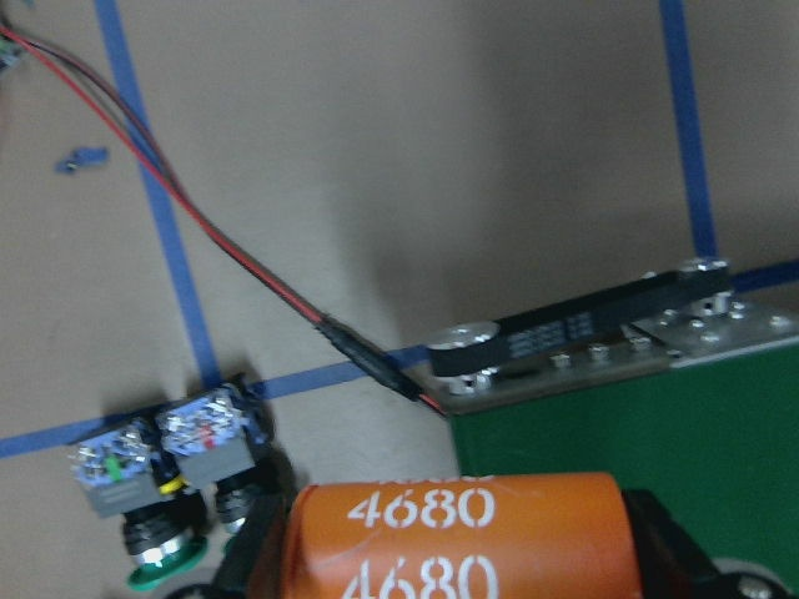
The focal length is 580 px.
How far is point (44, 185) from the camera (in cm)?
27.0
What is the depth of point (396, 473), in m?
0.289
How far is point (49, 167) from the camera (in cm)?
26.9
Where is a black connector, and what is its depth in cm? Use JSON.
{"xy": [378, 365], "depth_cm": 27.2}
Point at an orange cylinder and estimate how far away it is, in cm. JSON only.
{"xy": [492, 537], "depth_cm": 13.1}
